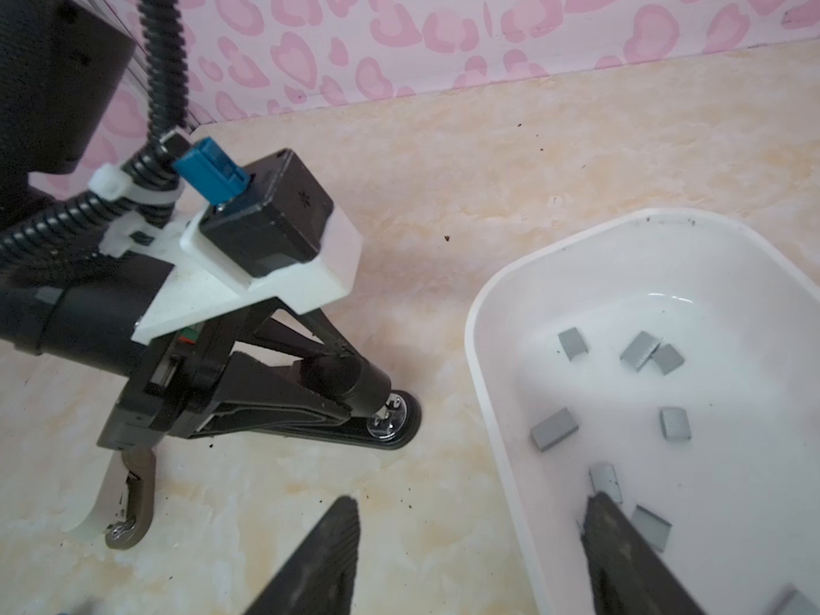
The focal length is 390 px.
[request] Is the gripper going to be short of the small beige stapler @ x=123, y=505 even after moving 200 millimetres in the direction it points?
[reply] No.
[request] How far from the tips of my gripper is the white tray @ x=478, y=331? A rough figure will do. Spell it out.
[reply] One hundred twenty-eight millimetres.
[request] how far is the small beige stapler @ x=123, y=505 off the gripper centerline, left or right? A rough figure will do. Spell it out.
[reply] Left two hundred thirty-one millimetres.
